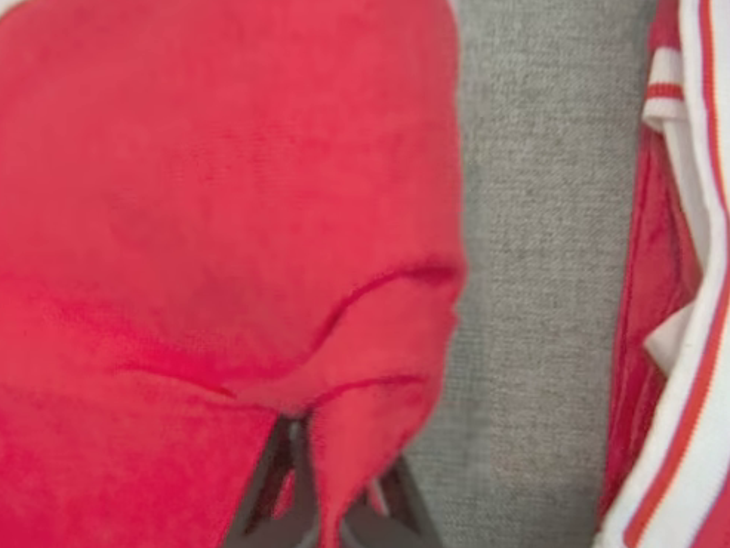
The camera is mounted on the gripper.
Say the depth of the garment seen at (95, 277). 12.3cm
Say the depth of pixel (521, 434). 18.1cm
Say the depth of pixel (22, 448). 12.9cm
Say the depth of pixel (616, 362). 18.3cm
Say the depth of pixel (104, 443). 12.5cm
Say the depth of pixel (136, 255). 11.9cm
